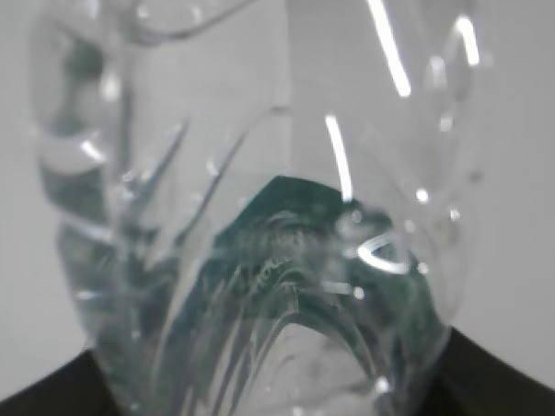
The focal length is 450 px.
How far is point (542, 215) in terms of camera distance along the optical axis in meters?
0.363

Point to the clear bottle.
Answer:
(260, 241)

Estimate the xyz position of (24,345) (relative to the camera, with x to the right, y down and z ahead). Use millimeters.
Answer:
(-254, 138, 464)

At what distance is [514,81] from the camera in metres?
0.367

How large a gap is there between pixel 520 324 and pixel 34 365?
45.7 centimetres

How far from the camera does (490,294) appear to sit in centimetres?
37.2

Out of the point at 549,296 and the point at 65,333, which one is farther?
the point at 65,333

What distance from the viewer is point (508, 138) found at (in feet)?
1.210

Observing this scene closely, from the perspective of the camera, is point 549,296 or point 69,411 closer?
point 69,411

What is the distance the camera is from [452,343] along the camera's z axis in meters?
0.085

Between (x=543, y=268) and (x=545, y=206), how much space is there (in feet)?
0.160

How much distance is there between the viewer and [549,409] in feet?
0.203

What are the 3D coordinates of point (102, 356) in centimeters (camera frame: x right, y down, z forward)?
(-3.1, 2.6, 8.2)

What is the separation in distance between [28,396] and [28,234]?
428 millimetres

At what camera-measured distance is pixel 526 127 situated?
36.4cm

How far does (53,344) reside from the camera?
18.76 inches

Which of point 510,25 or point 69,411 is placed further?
point 510,25

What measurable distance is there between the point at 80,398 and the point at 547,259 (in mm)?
380
